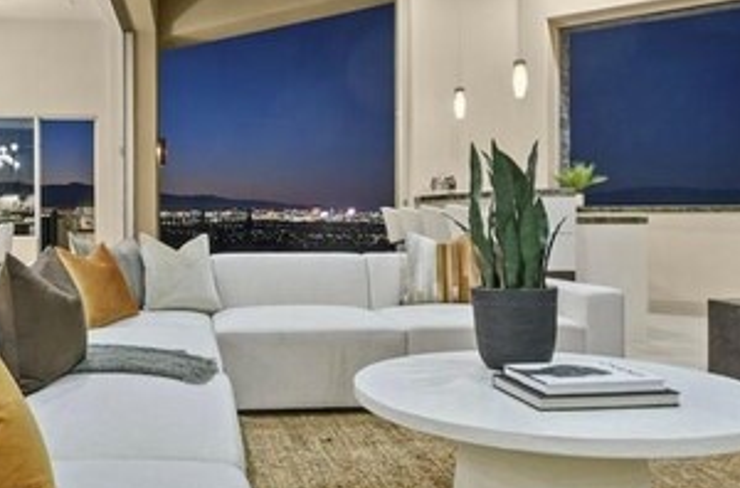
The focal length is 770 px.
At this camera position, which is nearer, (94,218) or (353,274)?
(353,274)

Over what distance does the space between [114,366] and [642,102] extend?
621 centimetres

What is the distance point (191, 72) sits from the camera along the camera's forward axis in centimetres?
952

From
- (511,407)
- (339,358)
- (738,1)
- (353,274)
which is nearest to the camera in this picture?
(511,407)

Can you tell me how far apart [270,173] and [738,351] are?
6522 mm

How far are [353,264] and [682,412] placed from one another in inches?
90.6

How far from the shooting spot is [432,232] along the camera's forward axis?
18.8ft

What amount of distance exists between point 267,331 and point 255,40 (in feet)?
23.3

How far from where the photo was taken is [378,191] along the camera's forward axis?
8823 millimetres

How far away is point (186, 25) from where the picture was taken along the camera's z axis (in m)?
8.48

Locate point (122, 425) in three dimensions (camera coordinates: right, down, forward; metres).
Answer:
(-0.60, 0.43, 1.80)

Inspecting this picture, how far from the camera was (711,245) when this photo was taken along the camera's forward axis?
678cm

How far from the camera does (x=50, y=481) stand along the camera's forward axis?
1215 mm

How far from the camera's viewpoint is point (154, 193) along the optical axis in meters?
8.23

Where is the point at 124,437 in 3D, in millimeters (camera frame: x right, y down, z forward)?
(-566, 441, 1722)

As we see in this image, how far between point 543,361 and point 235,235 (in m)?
6.49

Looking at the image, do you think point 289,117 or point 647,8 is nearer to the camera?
point 647,8

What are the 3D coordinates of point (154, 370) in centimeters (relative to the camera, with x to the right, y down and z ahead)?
(-68, 39, 233)

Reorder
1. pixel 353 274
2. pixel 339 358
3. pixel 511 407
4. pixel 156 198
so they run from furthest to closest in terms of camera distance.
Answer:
pixel 156 198 > pixel 353 274 > pixel 339 358 > pixel 511 407

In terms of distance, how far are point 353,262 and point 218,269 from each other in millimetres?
729

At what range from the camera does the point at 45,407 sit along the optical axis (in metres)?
1.92

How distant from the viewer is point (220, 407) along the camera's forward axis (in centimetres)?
209

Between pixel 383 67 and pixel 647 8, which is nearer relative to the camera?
pixel 647 8
